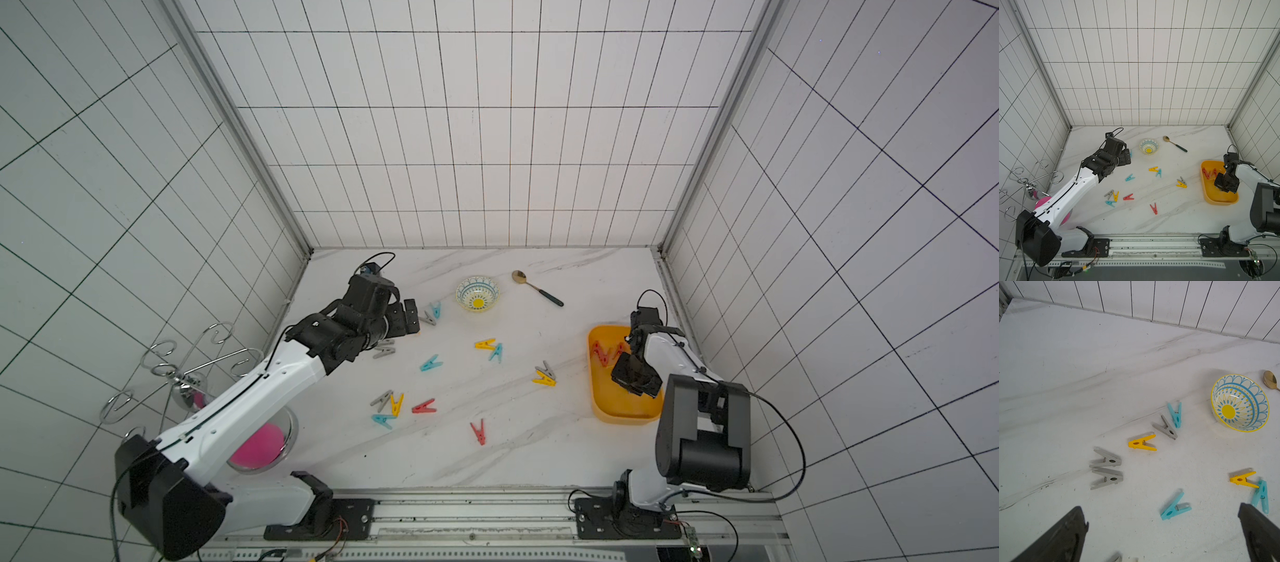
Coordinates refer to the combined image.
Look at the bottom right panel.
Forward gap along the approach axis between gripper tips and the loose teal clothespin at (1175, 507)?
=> 12.4 centimetres
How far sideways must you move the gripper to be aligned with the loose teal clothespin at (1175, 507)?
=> Right by 3.2 centimetres
